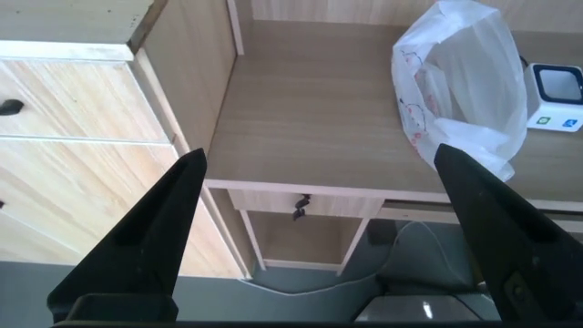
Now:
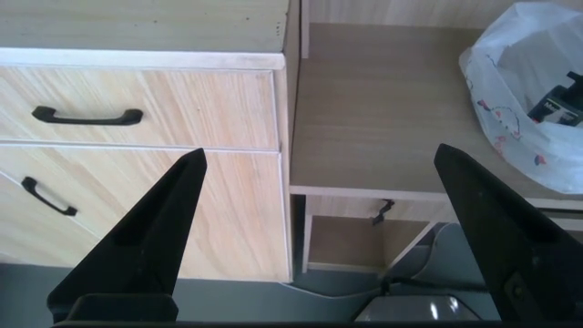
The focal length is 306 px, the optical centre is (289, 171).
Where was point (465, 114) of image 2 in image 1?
[390, 110]
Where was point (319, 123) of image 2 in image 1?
[243, 118]
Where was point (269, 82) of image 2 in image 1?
[128, 73]
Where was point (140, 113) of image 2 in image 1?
[21, 103]
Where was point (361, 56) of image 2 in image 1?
[298, 53]
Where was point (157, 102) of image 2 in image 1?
[32, 93]
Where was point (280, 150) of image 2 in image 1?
[172, 142]
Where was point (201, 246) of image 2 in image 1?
hidden
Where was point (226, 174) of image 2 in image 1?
[131, 166]
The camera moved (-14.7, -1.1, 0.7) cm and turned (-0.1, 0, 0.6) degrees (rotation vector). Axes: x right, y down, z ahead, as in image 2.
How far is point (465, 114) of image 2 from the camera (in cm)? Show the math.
Same point in image 1: (390, 110)
Lens distortion: small
Without the rotation = (390, 110) rotated by (0.1, 0, -0.6) degrees = (389, 108)
Parallax in x = 389 - 465 = -76 px
Pixels from centre = 389 - 289 = 100 px
Depth = (focal length * move right - pixels from centre * move ahead) / parallax = (306 * (-14.7) - 100 * 0.7) / (-76) = (-4498.2 - 70) / (-76) = -4568.2 / (-76) = 60.1 cm
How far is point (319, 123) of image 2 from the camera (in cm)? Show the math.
Same point in image 1: (243, 118)
Lens distortion: small
Without the rotation = (243, 118) rotated by (0.1, 0, -0.6) degrees = (242, 118)
Parallax in x = 242 - 319 = -77 px
Pixels from centre = 242 - 289 = -47 px
Depth = (focal length * move right - pixels from centre * move ahead) / parallax = (306 * (-14.7) - (-47) * 0.7) / (-77) = (-4498.2 - (-32.9)) / (-77) = -4465.3 / (-77) = 58.0 cm
